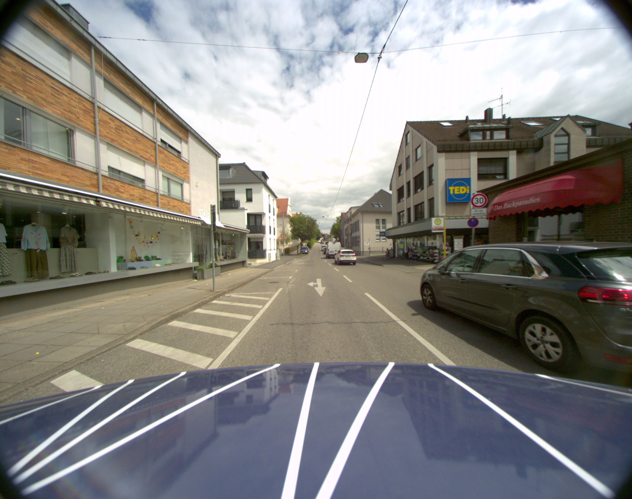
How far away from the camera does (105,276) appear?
23.8 ft

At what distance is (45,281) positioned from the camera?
5.95 metres

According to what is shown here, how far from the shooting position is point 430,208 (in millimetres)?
21169

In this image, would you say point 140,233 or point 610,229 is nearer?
point 610,229

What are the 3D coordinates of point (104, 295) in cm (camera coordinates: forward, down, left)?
(690, 136, 660)

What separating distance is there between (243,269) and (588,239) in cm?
1874

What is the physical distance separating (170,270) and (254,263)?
16.9 m

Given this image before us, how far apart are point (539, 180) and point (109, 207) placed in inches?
548

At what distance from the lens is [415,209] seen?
24.4 meters

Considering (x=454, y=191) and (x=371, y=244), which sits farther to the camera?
(x=371, y=244)

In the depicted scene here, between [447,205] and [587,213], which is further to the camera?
[447,205]

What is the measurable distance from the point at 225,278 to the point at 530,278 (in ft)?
42.5

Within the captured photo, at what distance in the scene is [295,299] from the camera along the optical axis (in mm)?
7891

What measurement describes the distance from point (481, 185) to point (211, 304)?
22375 mm

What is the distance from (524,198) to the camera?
747 centimetres

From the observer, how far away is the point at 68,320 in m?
5.30

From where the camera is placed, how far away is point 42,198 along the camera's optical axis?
4930 mm

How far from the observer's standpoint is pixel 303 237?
1755 inches

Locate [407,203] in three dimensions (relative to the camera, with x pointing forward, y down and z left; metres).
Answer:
(26.23, -5.71, -10.64)

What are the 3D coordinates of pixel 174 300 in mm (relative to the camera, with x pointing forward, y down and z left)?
(7453, 1611, 4777)

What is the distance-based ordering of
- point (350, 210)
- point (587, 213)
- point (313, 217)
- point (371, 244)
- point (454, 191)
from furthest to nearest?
point (350, 210)
point (313, 217)
point (371, 244)
point (454, 191)
point (587, 213)

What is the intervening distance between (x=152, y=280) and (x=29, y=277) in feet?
11.0

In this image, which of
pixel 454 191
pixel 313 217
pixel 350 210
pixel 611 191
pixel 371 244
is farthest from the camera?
pixel 350 210
